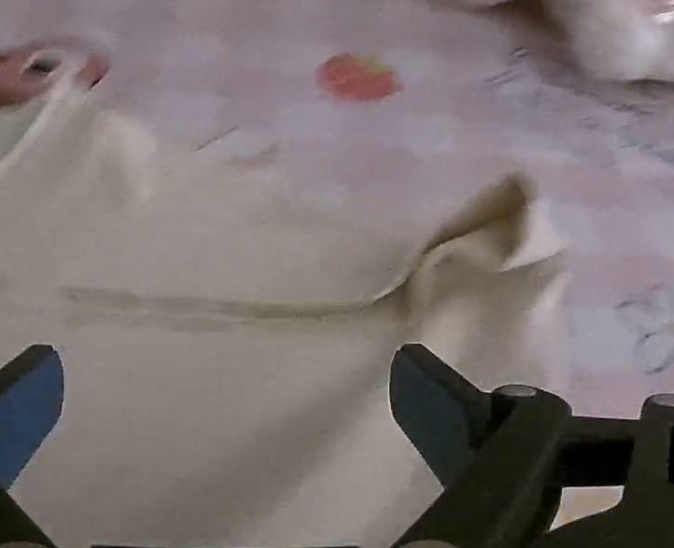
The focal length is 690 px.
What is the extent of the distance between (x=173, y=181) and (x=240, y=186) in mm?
25

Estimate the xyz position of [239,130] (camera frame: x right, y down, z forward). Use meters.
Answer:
(-0.039, -0.058, 0.277)

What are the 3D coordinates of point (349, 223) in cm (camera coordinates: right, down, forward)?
(0.5, -1.8, 25.4)

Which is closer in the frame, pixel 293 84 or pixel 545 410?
pixel 545 410

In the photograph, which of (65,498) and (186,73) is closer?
(65,498)

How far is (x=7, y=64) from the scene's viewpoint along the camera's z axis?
0.285 m

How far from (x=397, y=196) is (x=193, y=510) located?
5.61 inches

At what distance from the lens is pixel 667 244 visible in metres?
0.272

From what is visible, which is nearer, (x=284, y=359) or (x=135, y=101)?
(x=284, y=359)

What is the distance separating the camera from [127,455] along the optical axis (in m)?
0.181

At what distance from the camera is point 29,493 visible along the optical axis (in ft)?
0.539

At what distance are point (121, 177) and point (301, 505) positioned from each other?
0.436 ft

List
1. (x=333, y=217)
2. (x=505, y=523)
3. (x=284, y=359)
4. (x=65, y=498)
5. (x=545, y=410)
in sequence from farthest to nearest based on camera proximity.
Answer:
1. (x=333, y=217)
2. (x=284, y=359)
3. (x=65, y=498)
4. (x=545, y=410)
5. (x=505, y=523)

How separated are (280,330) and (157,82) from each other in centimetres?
13.7

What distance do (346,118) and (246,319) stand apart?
0.372ft

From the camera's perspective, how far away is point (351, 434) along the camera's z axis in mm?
201

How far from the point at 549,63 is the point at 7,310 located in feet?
0.941

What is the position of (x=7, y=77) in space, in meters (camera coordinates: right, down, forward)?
(-0.146, -0.087, 0.279)

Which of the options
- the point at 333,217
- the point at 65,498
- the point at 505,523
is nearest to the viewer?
the point at 505,523

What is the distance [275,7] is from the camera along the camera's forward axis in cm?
34.4

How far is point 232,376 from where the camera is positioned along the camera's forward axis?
206mm

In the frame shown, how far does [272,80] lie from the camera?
0.302 metres

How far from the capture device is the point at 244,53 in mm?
312
